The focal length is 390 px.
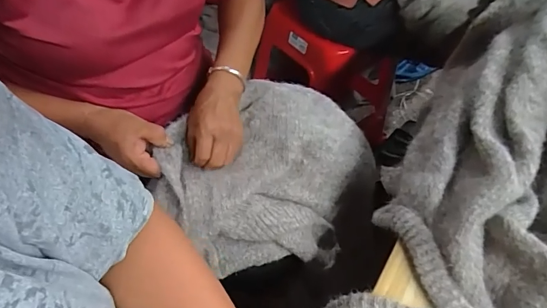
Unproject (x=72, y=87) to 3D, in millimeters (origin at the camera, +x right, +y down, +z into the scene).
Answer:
(-261, -85, 497)

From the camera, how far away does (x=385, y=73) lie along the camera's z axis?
60.19 inches

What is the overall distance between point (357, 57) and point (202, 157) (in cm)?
69.1

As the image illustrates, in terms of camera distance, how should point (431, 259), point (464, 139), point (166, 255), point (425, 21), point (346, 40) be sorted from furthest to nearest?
point (346, 40)
point (425, 21)
point (464, 139)
point (431, 259)
point (166, 255)

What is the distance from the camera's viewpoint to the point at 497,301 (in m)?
0.404

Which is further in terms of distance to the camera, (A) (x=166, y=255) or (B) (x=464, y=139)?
(B) (x=464, y=139)

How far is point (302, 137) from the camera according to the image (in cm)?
56.6

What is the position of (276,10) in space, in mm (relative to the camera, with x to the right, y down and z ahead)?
(6, -399, 1112)

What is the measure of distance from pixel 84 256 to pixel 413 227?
339 mm

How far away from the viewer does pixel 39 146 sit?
23.7 cm

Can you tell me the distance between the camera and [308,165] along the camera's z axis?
58.9cm

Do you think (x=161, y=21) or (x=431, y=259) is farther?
(x=161, y=21)

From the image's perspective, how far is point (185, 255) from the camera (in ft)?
1.006

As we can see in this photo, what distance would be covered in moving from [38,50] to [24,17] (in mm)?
43

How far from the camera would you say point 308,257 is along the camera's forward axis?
54.1 cm

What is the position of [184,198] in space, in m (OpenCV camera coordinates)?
(-0.115, 0.057, 0.494)

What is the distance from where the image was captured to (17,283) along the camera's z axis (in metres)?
0.194

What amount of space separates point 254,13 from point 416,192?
0.373 metres

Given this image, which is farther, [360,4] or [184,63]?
[360,4]

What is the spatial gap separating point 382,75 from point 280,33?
0.558 m

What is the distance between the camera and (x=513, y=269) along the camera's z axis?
40.8cm

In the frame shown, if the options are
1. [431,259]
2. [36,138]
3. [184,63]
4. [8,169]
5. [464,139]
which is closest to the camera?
[8,169]

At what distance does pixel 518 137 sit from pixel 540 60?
11.6 cm
